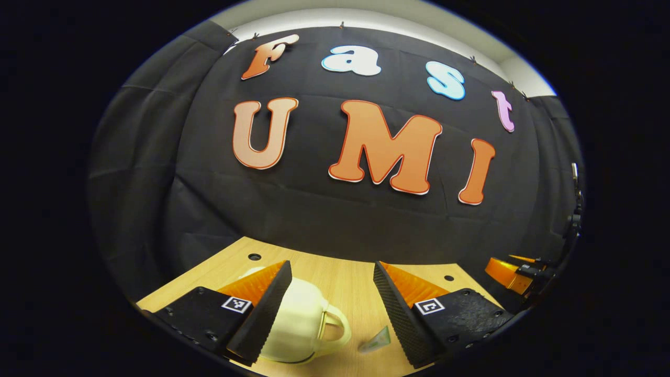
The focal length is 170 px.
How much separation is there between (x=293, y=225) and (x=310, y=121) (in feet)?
1.637

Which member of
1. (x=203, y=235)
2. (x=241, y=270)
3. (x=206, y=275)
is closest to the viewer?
(x=206, y=275)

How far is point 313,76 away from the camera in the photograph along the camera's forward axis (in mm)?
531

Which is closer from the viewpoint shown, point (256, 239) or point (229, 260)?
point (229, 260)

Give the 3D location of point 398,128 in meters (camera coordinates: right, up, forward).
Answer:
(0.234, 0.258, 0.539)

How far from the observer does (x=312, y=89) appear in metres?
0.543

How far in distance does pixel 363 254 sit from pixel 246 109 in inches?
36.30

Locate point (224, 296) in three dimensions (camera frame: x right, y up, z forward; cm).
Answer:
(-6.5, -7.2, 6.4)

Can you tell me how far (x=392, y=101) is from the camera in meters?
0.512

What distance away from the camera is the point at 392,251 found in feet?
2.280

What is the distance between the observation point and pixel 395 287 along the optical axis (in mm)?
97

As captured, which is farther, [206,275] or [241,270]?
[241,270]

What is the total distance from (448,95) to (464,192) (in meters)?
0.470

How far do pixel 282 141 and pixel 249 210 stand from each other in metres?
0.397

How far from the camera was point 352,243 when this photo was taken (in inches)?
27.83

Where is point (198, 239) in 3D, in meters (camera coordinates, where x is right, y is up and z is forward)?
(-0.738, -0.296, 0.653)

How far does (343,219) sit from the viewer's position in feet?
2.229

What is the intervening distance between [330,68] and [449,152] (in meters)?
0.616

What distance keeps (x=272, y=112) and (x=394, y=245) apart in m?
0.829

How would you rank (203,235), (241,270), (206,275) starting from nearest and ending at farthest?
(206,275) → (241,270) → (203,235)

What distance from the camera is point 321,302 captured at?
304mm

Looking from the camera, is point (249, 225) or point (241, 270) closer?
point (241, 270)

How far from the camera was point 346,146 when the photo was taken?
580 mm
